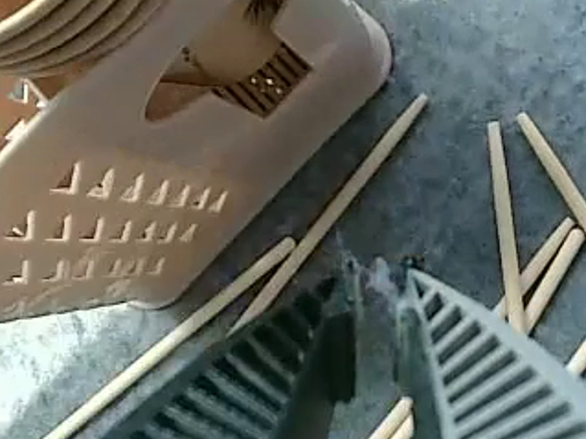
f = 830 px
the far-edge basket at [68, 221] / point [443, 256] distance (inches)	5.4
point [473, 45] camera range (inches)	11.8
the far-edge basket at [68, 221] depth beyond point [35, 144] (inches)	1.6
distance point [35, 144] to point [473, 45] (inches)	7.0
camera proximity point [8, 401] vs point [443, 256]	point [443, 256]
point-to-point distance point [364, 144]–point [76, 78] (inches)	6.1
farthest of point [19, 313] and point [364, 144]	point [364, 144]
